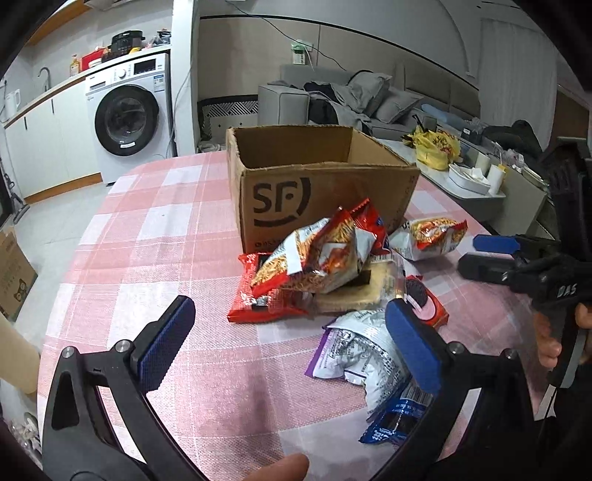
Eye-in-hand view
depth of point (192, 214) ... 31.9 cm
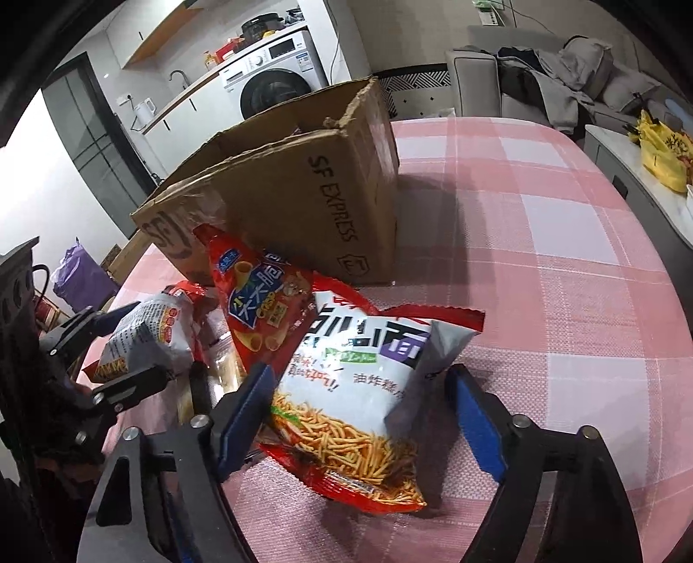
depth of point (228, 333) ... 17.4 cm
